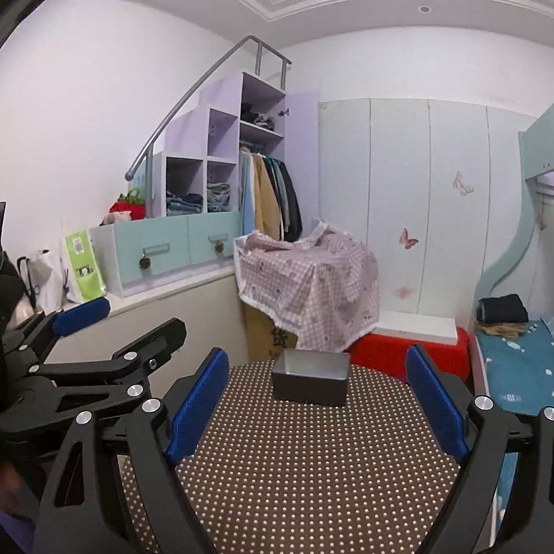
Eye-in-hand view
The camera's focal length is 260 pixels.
As far as I can tell, the dark grey box is 0.464 m from the camera.
The width across the dark grey box works out to 0.141 m.
